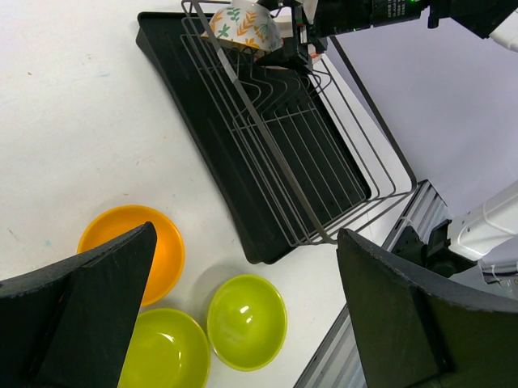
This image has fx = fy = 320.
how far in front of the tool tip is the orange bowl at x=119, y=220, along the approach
It's 124 millimeters.
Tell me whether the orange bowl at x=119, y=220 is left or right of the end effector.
My answer: left.
